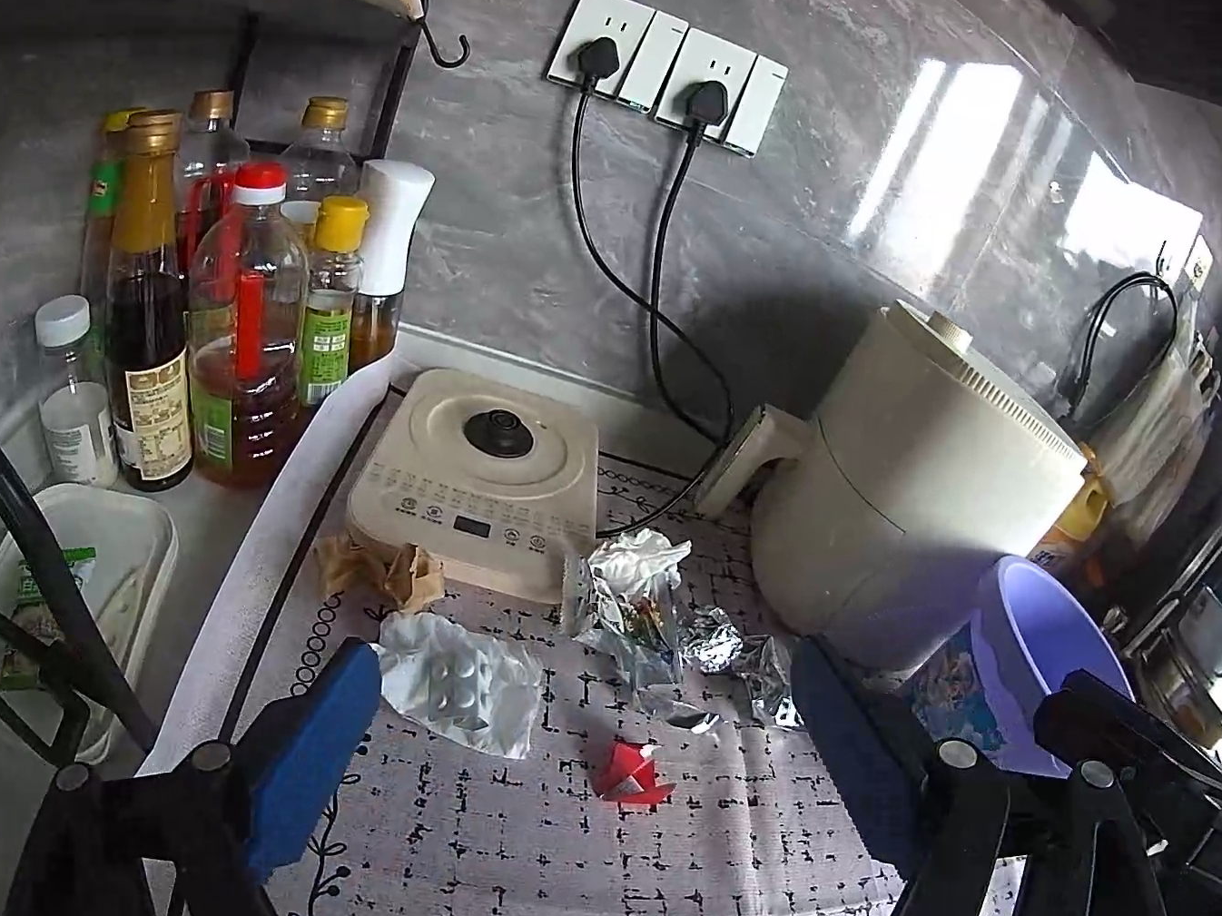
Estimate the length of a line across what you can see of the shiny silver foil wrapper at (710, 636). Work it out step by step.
Physical span ≈ 4.2 cm
Edge pixels: (693, 666), (725, 613)
Apparent span = √((725 − 693)² + (666 − 613)²) = 62 px
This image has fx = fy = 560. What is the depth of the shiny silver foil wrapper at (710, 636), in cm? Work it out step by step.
Distance = focal length × physical span / apparent span = 560 × 4.2 / 62 = 37.9 cm
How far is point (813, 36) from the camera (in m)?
0.311
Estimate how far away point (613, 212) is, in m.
0.424
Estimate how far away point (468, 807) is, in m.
0.249
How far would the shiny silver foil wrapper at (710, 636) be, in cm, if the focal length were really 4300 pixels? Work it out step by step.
Distance = focal length × physical span / apparent span = 4300 × 4.2 / 62 = 291.3 cm
